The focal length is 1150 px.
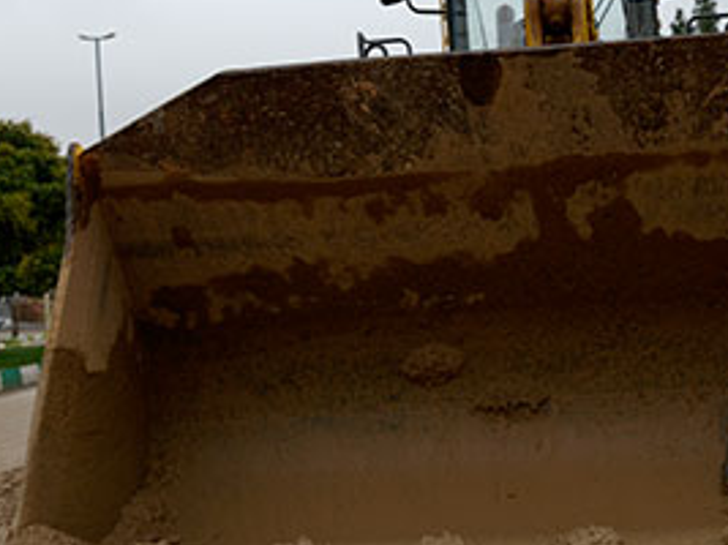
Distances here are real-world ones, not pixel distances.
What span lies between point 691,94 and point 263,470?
1648 millimetres

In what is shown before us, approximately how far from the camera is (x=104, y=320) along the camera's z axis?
339cm

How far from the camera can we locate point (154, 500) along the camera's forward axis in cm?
341

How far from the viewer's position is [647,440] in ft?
10.9

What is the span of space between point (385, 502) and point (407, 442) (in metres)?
0.19

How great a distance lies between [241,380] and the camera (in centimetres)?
360

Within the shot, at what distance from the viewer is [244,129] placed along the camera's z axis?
3.23 metres

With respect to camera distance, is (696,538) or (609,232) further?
(609,232)

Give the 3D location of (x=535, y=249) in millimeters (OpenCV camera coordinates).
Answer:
(513, -69, 3401)

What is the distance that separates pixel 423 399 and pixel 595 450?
533mm

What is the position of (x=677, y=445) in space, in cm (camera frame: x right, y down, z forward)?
(91, 50, 330)

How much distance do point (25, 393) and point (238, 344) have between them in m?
13.8

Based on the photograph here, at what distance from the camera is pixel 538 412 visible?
3.41m

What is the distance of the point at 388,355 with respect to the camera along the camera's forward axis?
11.6 feet

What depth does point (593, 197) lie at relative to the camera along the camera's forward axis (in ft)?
10.8

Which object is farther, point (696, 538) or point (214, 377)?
point (214, 377)

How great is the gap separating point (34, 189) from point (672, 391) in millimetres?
21930

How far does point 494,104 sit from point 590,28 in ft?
4.47

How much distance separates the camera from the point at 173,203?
342cm

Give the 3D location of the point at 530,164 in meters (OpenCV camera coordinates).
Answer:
(0.47, -0.30, 3.23)
